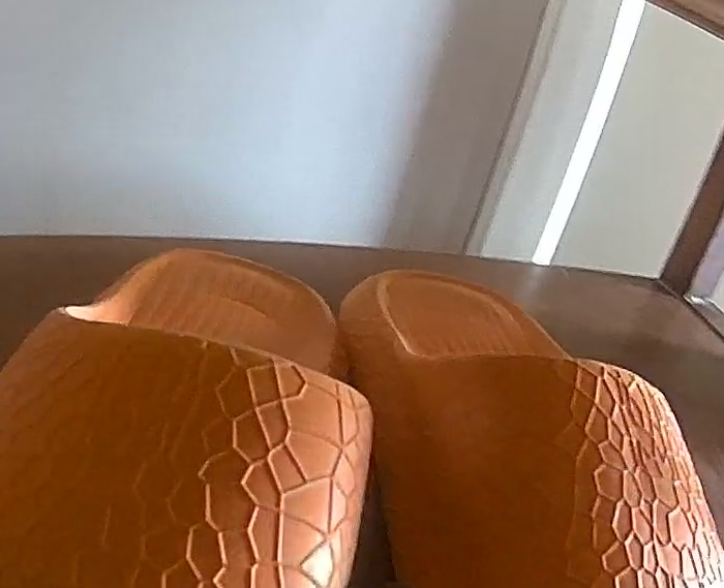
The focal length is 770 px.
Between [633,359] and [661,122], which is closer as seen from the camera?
[633,359]

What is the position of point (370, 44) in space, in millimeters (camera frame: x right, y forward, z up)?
(9, 429, 143)

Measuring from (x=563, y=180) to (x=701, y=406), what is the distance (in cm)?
17.0

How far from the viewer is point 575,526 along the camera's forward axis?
0.536 feet

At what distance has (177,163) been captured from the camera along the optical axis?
0.415 m

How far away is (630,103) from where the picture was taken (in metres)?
0.514

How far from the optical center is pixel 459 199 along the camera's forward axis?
0.498m

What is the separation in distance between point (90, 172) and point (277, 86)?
11.4 centimetres

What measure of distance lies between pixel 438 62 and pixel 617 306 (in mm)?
182

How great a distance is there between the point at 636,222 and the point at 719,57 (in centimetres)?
14.9

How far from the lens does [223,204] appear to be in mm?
437

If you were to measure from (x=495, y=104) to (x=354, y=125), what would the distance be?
3.81 inches

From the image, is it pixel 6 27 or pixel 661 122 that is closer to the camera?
pixel 6 27

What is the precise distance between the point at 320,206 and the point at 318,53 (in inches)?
3.70

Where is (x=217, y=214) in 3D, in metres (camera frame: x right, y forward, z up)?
(-0.082, 0.438, 0.047)

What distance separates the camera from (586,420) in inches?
7.15

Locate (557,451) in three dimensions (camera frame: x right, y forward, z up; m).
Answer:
(0.047, 0.176, -0.035)

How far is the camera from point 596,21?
448 millimetres

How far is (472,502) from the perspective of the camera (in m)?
0.176

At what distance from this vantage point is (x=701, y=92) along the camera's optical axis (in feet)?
1.760
